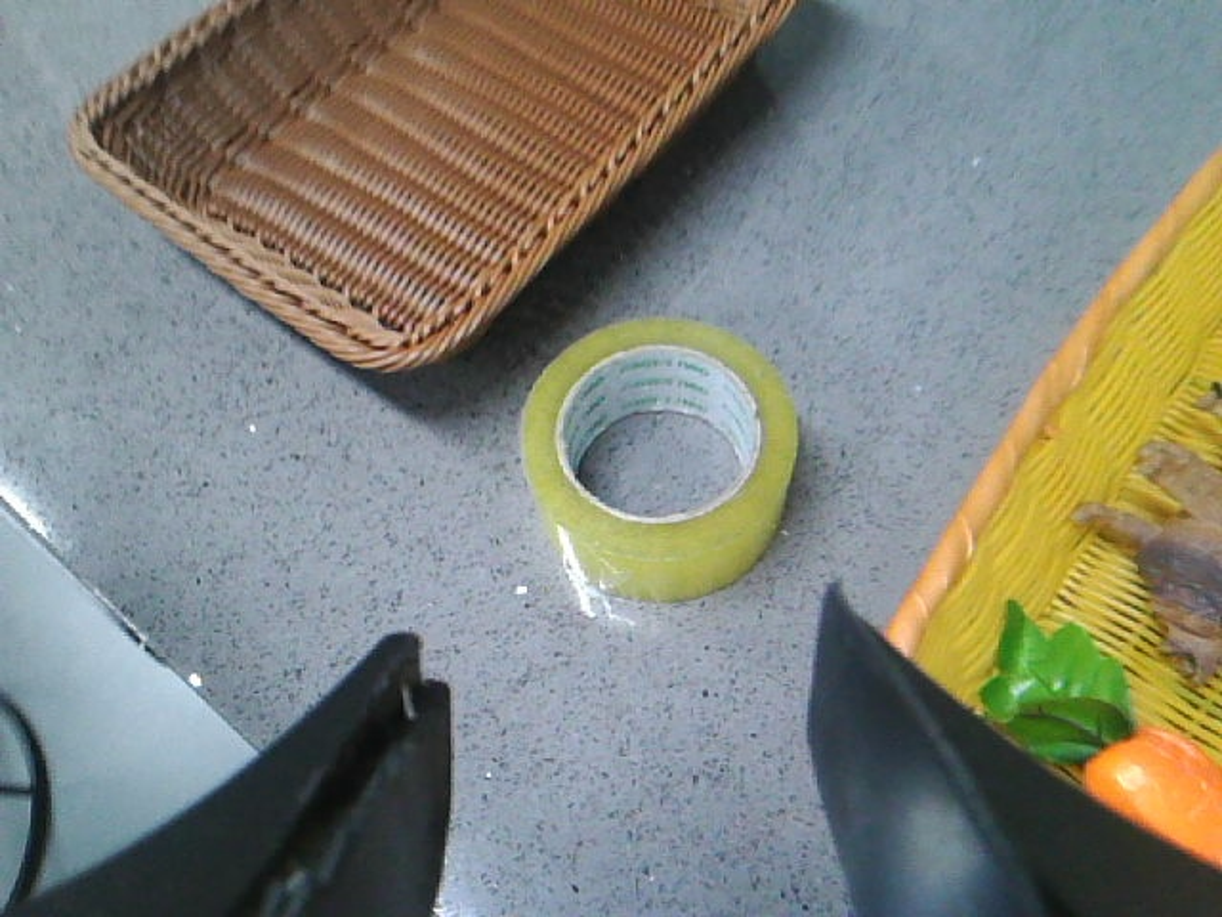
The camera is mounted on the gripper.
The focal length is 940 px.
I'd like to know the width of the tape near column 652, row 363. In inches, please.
4.2 in or so.
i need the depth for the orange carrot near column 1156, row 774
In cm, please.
It's roughly 29.6 cm from the lens.
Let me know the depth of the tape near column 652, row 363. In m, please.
Roughly 0.402 m from the viewpoint.
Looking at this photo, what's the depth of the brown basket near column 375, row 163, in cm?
Roughly 50.3 cm.
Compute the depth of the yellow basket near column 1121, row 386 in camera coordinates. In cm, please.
Maybe 38.4 cm.
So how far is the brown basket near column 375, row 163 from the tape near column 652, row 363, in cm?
Best guess: 20.9 cm.
